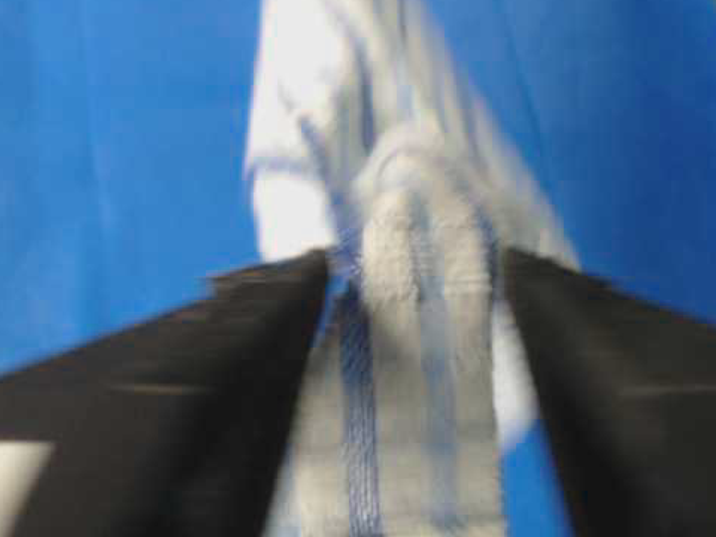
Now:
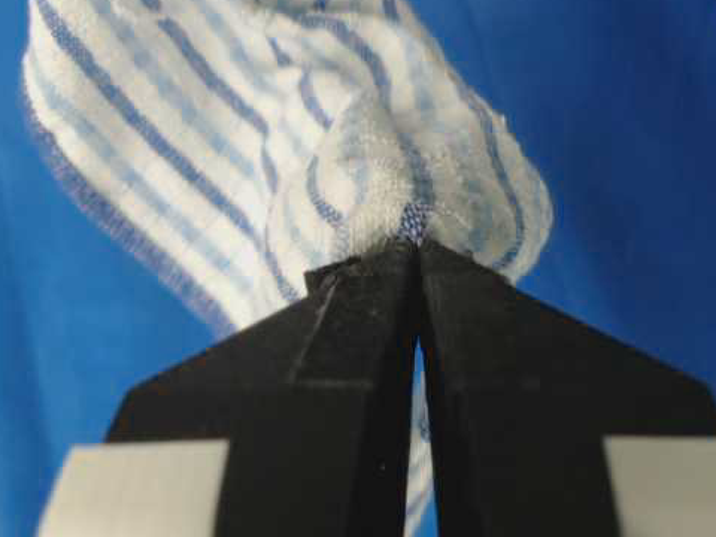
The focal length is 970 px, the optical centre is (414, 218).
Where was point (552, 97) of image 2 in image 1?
[603, 194]
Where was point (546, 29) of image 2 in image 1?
[603, 131]
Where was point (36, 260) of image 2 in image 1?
[128, 293]
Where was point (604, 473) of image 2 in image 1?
on the gripper
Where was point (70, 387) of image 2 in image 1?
hidden
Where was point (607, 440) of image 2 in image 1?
on the gripper
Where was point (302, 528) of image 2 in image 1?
on the gripper
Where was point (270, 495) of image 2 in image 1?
on the gripper
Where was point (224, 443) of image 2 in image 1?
on the gripper
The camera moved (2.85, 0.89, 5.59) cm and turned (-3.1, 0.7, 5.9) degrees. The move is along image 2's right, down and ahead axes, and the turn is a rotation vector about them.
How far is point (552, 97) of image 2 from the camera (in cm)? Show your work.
Same point in image 1: (603, 194)
Lens distortion: small
With the camera's turn undone = (603, 194) rotated by (3.1, -0.7, -5.9) degrees = (585, 123)
Disparity in x = 585 - 552 = 33 px
Pixels from centre = 585 - 414 = 171 px
Depth = (focal length · move right - pixels from centre · move ahead) / disparity = (970 · 2.85 - 171 · 5.59) / 33 = (2764.5 - 955.89) / 33 = 1808.61 / 33 = 54.8 cm
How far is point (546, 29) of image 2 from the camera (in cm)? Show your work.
Same point in image 1: (603, 131)
Lens distortion: small
With the camera's turn undone = (603, 131) rotated by (3.1, -0.7, -5.9) degrees = (579, 60)
Disparity in x = 579 - 546 = 33 px
Pixels from centre = 579 - 414 = 165 px
Depth = (focal length · move right - pixels from centre · move ahead) / disparity = (970 · 2.85 - 165 · 5.59) / 33 = (2764.5 - 922.35) / 33 = 1842.15 / 33 = 55.8 cm
